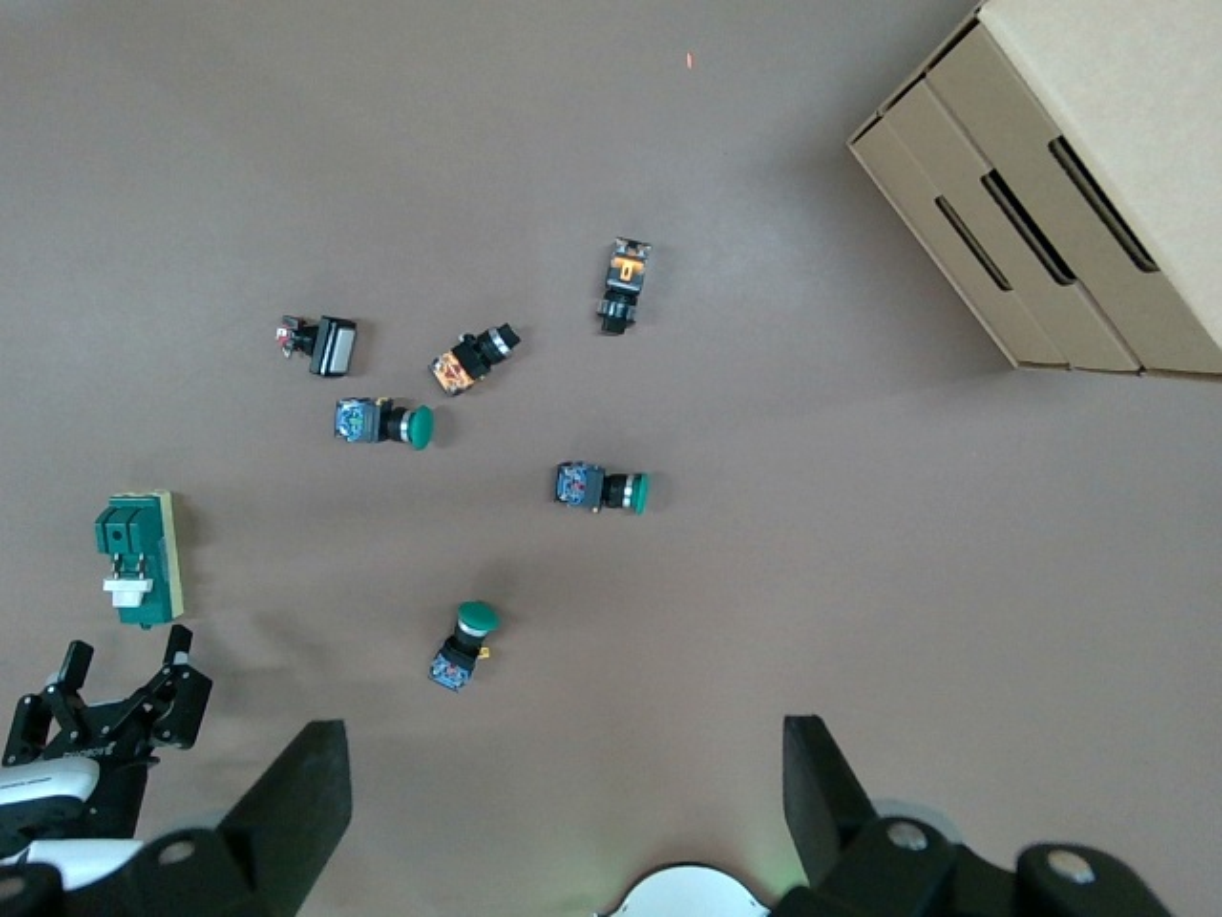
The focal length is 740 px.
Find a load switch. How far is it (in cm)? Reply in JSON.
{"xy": [140, 554], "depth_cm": 65.2}
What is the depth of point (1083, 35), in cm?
36.2
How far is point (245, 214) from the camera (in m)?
0.640
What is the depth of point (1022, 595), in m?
0.666
